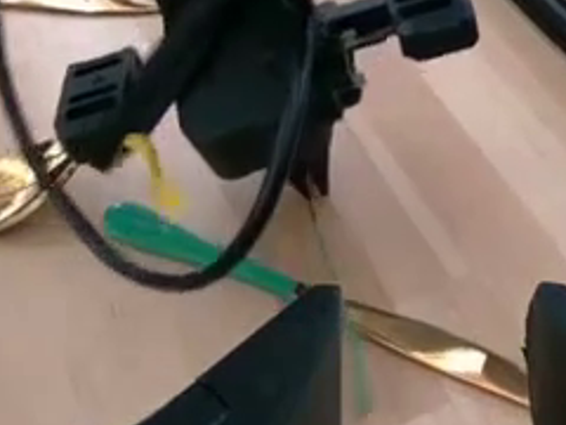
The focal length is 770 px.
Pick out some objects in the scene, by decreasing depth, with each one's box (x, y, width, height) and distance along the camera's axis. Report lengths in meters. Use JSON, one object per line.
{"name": "gold knife green handle", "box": [104, 203, 203, 99], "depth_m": 0.365}
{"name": "gold spoon green handle", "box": [104, 203, 424, 203], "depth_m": 0.339}

